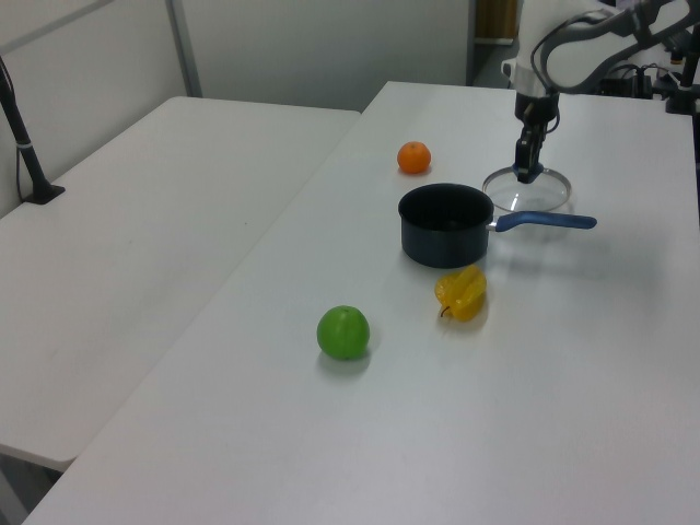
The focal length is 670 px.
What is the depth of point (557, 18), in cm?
106.8
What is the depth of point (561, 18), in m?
1.069
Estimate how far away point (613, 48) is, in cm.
96.2
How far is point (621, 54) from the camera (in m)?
0.961
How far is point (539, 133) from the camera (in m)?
1.220
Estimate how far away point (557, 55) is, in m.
1.002
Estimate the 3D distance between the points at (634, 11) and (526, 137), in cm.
31.3
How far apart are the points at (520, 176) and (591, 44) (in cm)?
33.3
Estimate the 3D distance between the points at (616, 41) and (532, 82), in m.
0.200
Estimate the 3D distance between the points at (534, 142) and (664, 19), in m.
0.345
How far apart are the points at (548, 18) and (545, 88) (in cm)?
12.0
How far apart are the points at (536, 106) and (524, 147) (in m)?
0.073
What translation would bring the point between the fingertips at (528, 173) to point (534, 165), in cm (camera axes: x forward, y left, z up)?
1.6, -1.5, 1.7
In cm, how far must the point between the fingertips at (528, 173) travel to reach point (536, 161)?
3.1
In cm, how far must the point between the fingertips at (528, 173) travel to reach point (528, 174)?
4.0
